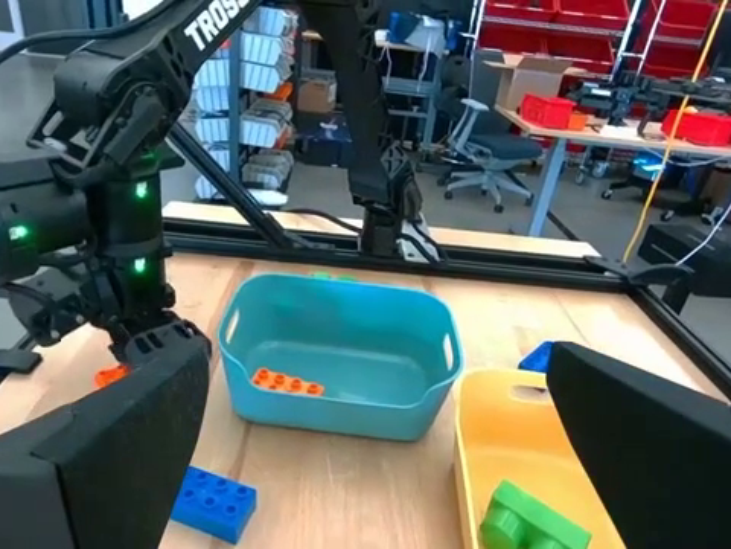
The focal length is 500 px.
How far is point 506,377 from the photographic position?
397mm

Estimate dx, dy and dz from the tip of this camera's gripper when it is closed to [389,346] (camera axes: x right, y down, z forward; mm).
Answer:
(20, 55, 397)

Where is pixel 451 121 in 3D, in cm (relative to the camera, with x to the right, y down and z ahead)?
(69.4, -125.1, 405.9)

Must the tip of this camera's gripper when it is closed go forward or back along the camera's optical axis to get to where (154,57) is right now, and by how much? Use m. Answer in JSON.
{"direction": "forward", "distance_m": 0.185}

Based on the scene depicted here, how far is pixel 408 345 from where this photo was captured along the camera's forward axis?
502 millimetres

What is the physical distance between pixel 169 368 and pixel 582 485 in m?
0.401

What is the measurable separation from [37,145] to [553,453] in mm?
443

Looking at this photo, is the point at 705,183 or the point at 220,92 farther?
the point at 705,183

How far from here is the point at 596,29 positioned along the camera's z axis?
3.918 metres

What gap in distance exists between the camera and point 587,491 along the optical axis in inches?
15.44

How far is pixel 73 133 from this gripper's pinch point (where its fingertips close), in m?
0.280

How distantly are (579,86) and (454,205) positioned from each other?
1114 millimetres

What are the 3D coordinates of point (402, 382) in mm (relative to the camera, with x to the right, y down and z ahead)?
(35, 104, 481)

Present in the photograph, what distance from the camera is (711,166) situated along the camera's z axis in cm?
375.5

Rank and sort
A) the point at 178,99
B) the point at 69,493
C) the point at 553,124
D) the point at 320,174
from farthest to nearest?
the point at 320,174 > the point at 553,124 > the point at 178,99 > the point at 69,493

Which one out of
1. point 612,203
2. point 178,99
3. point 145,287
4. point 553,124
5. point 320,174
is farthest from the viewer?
point 612,203

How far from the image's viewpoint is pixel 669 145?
2.320m

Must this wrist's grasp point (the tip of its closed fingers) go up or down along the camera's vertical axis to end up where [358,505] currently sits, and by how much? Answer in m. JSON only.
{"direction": "down", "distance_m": 0.148}

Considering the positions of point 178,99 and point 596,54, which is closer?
point 178,99

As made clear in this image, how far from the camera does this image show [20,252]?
0.885 feet

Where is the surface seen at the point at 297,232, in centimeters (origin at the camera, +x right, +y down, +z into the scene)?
(-10.2, -6.2, 72.4)

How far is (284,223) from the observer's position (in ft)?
2.546

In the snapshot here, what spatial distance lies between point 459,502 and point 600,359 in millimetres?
296

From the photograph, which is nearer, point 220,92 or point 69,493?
point 69,493

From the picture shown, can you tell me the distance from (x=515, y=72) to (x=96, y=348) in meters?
2.698

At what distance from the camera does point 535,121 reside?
2433 millimetres

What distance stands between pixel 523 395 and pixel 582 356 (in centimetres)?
32.6
